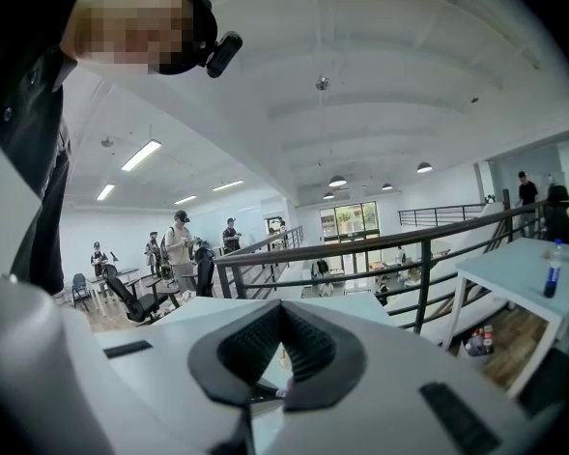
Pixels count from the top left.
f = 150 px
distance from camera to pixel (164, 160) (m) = 3.18
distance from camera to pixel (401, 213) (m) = 5.69
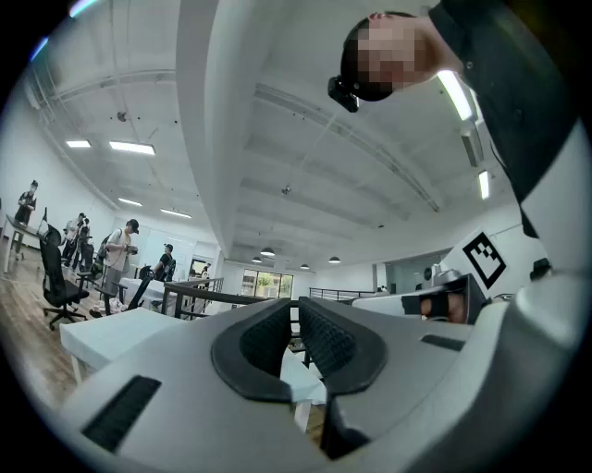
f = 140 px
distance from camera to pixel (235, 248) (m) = 6.54
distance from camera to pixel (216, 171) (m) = 1.47
